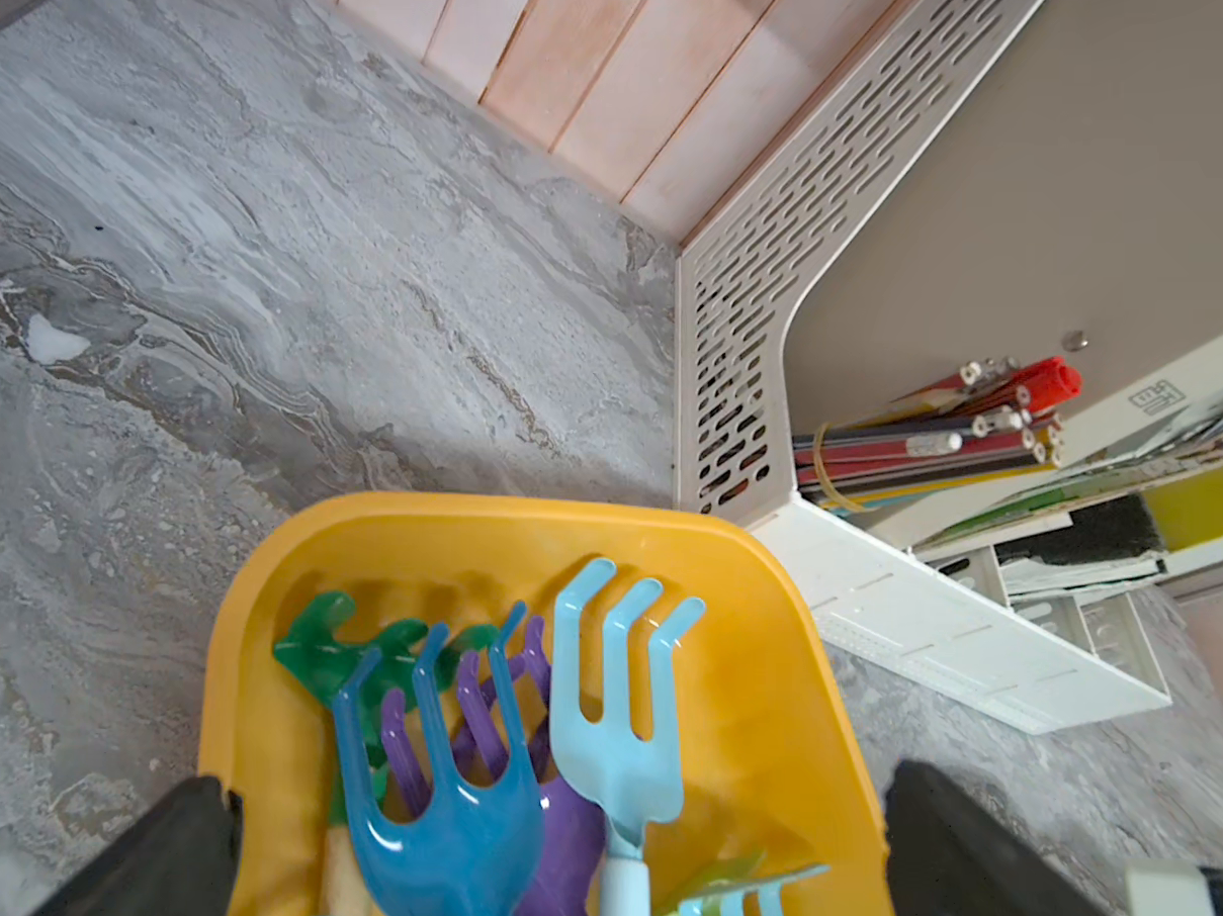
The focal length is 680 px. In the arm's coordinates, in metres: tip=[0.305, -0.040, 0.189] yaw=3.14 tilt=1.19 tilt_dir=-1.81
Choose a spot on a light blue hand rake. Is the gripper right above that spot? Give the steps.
Light blue hand rake: pixel (623, 769)
Where the gripper would land: (289, 886)
Offset right in the picture: about 0.095 m
Offset up in the picture: about 0.032 m
Picture right, in the arm's axes = (cos(yaw), sin(yaw)) = (cos(3.14), sin(3.14)) = (-1.000, 0.002)
Picture up, in the arm's axes = (-sin(yaw), cos(yaw)) = (-0.002, -1.000)
Move = offset right * picture right + offset up * picture up = 0.095 * (-1.000, 0.002) + 0.032 * (-0.002, -1.000) = (-0.095, -0.032) m
Target = tip + move = (0.305, -0.040) + (-0.095, -0.032) = (0.210, -0.072) m
Distance to move = sqrt((-0.095)^2 + (-0.032)^2) = 0.100 m
Lined up (within 0.02 m)? 0.100 >= 0.02, so no
